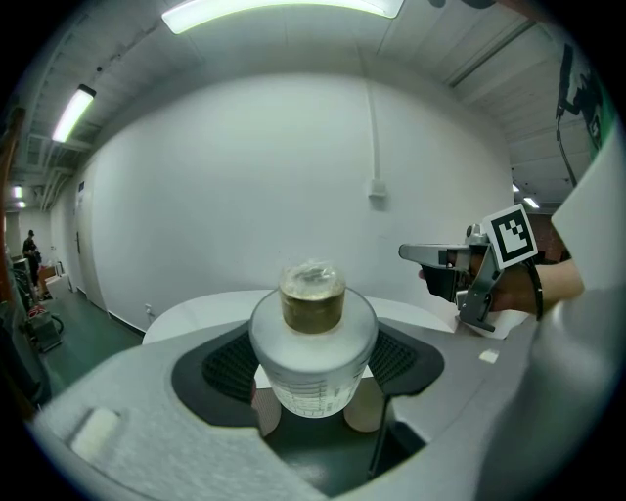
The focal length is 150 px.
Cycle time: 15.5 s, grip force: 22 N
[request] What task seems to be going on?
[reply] Gripping and holding a container
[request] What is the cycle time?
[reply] The cycle time is 15.5 s.
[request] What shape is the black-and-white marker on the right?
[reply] The marker is square.
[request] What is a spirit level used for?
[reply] A spirit level is used to check whether a surface is level or upright.
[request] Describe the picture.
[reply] A fisheye view in a white-walled room shows a gripper holding a clear container with a gold-coloured cap, while an arm with another gripper device reaches in from the right.
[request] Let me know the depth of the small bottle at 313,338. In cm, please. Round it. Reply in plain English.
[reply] The small bottle at 313,338 has a depth from the camera of 6cm.
